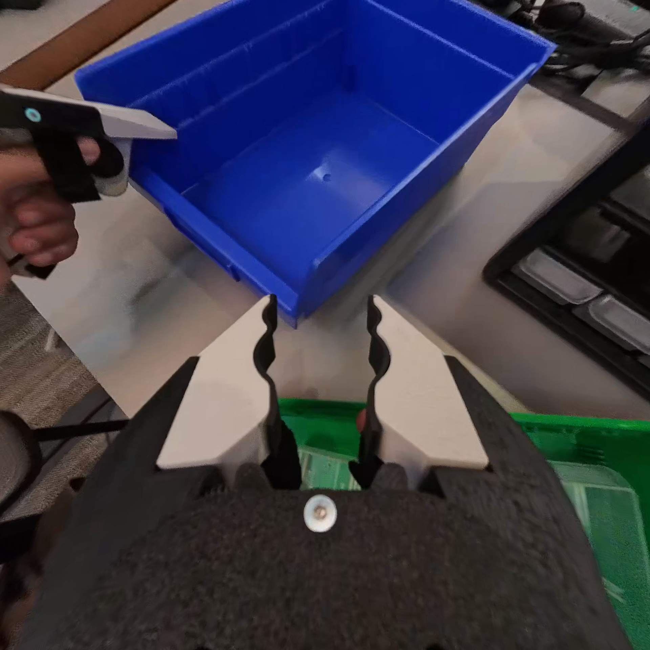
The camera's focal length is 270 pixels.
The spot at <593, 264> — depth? about 19.9 cm
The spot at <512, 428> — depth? about 6.9 cm
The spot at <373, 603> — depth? about 4.0 cm
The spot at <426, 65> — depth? about 27.0 cm
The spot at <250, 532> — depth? about 4.7 cm
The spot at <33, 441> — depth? about 20.7 cm
